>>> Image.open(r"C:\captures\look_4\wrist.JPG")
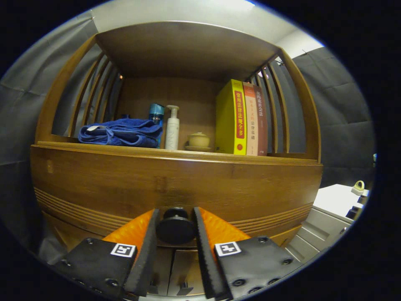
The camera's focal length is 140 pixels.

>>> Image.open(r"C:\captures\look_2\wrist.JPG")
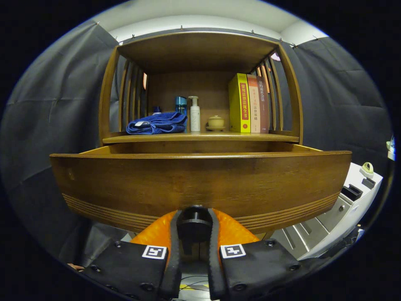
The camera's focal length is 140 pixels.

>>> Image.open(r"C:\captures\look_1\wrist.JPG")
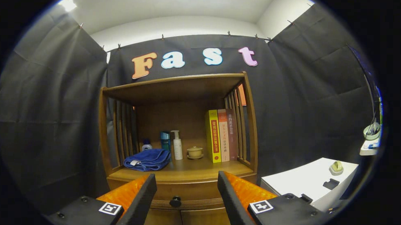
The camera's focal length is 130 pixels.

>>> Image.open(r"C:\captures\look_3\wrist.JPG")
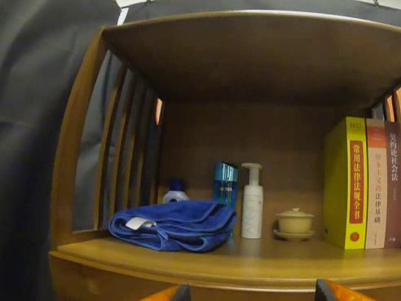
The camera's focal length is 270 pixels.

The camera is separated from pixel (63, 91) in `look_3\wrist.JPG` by 101.2 cm.
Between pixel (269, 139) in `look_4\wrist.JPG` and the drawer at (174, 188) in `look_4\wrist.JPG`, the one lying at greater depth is pixel (269, 139) in `look_4\wrist.JPG`.
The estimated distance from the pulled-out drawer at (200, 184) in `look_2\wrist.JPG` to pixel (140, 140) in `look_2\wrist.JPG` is 23.6 cm.
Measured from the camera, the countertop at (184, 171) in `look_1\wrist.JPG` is 48.4 cm away.
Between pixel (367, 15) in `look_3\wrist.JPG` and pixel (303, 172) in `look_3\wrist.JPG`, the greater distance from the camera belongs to pixel (367, 15) in `look_3\wrist.JPG`.
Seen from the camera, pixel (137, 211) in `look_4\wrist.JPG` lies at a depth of 13.0 cm.
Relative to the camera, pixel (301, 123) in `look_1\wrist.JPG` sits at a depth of 117.2 cm.
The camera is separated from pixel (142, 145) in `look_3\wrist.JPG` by 60.0 cm.
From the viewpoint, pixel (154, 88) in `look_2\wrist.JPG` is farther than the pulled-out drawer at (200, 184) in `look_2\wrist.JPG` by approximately 49.8 cm.
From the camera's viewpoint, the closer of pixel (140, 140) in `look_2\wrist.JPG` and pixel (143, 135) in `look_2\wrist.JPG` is pixel (140, 140) in `look_2\wrist.JPG`.
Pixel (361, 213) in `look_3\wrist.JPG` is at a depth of 39.9 cm.
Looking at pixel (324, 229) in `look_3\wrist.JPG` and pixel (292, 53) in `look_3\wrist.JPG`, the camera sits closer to pixel (292, 53) in `look_3\wrist.JPG`.
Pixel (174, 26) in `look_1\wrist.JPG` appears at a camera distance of 151.9 cm.
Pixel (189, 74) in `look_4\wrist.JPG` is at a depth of 52.6 cm.
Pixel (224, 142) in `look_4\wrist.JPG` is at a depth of 44.3 cm.
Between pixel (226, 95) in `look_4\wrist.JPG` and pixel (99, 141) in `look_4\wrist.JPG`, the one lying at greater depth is pixel (226, 95) in `look_4\wrist.JPG`.
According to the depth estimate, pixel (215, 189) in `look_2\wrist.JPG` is 14.6 cm from the camera.
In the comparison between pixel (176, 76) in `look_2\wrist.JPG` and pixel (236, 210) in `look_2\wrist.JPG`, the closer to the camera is pixel (236, 210) in `look_2\wrist.JPG`.
